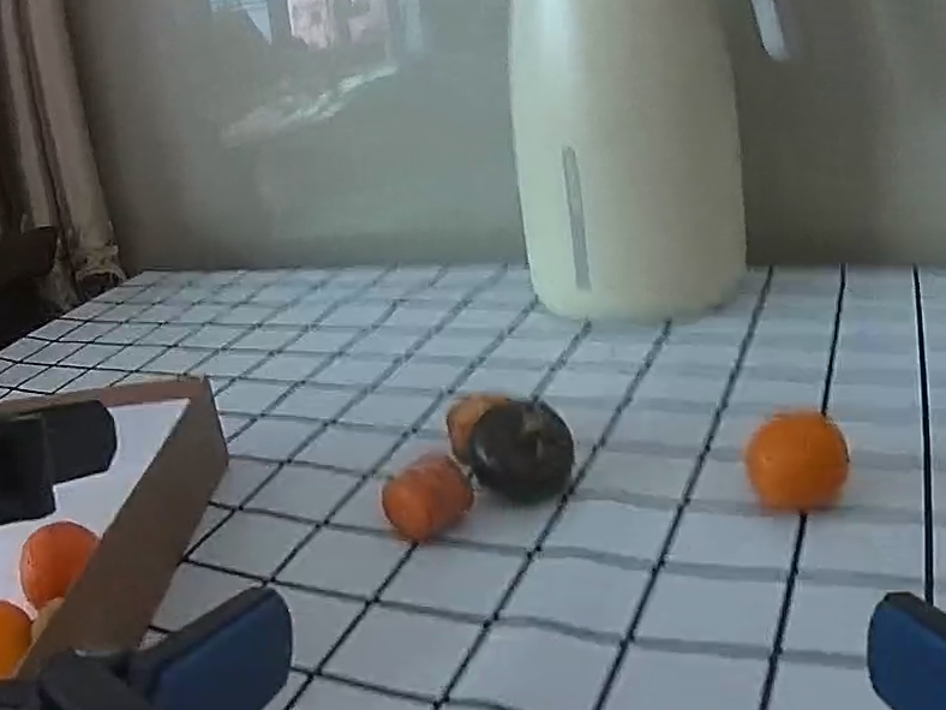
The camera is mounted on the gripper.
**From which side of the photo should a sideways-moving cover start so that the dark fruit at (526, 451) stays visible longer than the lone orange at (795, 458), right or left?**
right

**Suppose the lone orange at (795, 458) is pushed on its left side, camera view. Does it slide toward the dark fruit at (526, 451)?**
no

